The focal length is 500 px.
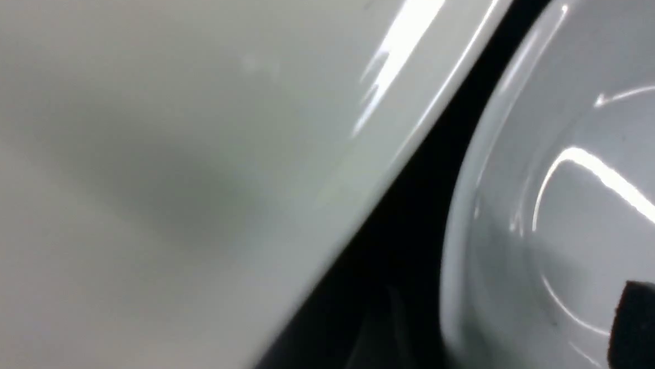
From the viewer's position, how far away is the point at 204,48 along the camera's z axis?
4.84 inches

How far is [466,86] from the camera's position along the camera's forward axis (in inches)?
5.05

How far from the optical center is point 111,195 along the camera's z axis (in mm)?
127

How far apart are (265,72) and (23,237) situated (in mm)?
73

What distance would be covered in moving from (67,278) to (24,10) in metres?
0.07

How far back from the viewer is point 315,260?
135mm

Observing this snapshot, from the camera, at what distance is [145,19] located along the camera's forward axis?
0.396 ft

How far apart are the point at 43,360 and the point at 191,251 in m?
0.05

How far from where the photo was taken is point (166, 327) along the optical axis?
0.13 metres

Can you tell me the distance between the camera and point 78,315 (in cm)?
13.1

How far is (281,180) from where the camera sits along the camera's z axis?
130 millimetres

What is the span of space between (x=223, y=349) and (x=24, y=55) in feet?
0.29

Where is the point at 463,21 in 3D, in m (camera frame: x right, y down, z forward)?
(0.034, -0.041, 0.127)

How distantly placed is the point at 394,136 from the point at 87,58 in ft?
0.25

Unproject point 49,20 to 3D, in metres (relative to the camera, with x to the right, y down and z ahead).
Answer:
(-0.065, -0.038, 0.119)

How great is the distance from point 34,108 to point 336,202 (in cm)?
7.7

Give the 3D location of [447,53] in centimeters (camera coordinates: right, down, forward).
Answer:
(3.0, -3.3, 12.8)

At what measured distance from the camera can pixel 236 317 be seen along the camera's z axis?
135mm
